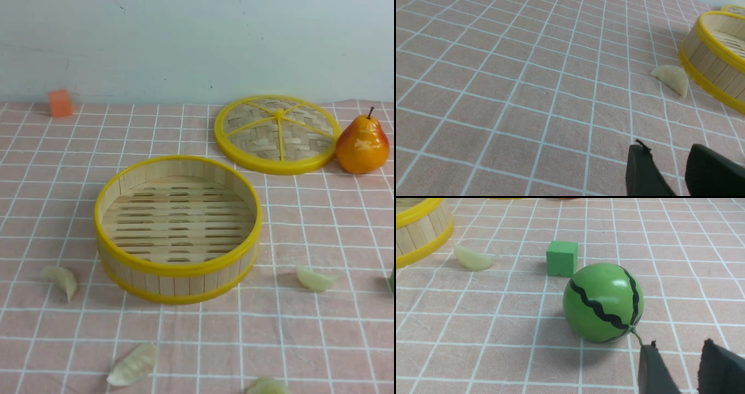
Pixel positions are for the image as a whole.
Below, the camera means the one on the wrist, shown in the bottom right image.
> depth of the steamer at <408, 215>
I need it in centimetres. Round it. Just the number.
34
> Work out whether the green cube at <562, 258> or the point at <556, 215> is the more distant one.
point at <556, 215>
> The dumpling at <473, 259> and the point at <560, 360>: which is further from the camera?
dumpling at <473, 259>
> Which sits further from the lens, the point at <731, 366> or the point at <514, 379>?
point at <514, 379>
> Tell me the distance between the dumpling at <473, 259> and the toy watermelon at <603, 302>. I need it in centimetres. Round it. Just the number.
21
